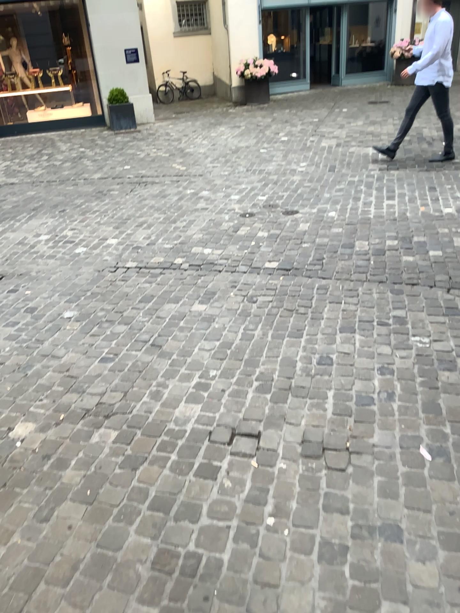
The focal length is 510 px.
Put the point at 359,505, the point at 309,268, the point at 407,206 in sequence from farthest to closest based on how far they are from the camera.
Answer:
the point at 407,206
the point at 309,268
the point at 359,505

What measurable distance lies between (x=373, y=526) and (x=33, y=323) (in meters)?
2.49

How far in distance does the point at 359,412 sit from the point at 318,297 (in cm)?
123

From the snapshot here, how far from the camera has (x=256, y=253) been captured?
420 cm

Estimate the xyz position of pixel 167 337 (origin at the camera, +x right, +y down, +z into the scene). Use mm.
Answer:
(-372, 230, 3080)

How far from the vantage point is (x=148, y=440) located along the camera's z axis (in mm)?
2256

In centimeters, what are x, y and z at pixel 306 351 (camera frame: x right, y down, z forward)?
(43, 29, 282)

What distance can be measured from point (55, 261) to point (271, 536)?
3.36 meters

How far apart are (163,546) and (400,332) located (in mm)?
1836

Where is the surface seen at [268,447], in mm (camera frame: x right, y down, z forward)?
(168, 633, 2166)

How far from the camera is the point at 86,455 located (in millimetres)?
2195

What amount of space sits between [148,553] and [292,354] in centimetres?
137

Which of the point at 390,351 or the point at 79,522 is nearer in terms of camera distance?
the point at 79,522

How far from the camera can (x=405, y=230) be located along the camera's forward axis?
14.4ft

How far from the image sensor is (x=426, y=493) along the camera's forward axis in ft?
6.19

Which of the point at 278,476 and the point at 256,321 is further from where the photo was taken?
the point at 256,321

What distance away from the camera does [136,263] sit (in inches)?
166

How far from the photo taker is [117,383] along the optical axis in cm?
267

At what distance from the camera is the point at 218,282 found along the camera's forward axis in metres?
3.77

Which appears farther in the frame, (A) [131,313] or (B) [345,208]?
(B) [345,208]

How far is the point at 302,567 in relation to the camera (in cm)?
164

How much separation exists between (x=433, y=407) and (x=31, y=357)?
220 centimetres

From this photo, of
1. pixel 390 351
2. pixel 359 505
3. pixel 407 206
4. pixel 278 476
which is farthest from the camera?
pixel 407 206
